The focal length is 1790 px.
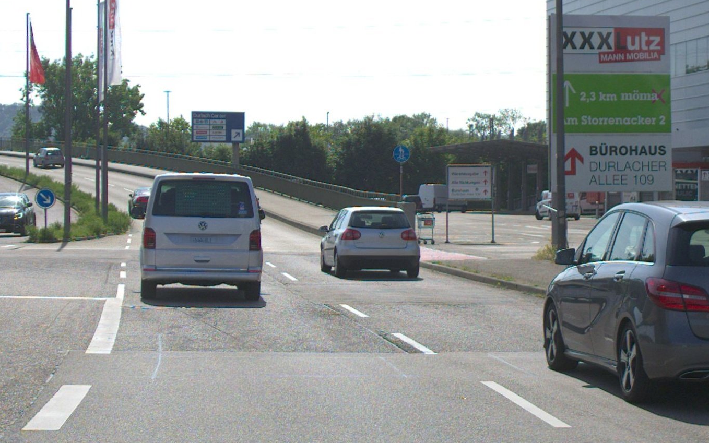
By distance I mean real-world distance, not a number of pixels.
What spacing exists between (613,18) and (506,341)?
994 inches

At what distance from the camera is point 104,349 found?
17398 millimetres

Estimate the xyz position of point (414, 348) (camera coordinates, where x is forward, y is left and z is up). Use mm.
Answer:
(18233, -613, -1283)

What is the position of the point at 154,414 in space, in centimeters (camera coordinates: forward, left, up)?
(1233, 138, -133)

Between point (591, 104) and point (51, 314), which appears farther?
point (591, 104)

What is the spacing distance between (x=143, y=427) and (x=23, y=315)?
34.0 feet

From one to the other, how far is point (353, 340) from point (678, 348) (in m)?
6.59

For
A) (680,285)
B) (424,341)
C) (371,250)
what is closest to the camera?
(680,285)

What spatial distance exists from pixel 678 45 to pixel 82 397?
32207 millimetres

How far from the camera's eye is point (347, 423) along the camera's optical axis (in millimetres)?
11993

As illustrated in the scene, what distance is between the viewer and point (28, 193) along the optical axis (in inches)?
2307

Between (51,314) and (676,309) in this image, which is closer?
(676,309)

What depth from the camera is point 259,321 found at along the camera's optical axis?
21.5 metres

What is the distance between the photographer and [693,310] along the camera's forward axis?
12.5 meters

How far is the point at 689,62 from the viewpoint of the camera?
43657mm

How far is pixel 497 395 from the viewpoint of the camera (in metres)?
13.8

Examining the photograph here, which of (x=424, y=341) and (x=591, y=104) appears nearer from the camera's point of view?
(x=424, y=341)

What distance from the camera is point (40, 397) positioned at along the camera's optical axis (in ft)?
43.4

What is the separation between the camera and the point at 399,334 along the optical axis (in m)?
19.7

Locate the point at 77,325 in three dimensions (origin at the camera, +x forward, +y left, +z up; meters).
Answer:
(20.04, 3.12, -1.17)

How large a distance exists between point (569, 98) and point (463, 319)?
2094 cm

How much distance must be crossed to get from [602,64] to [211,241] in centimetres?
1917

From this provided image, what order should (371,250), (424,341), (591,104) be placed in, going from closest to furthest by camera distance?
(424,341) → (371,250) → (591,104)
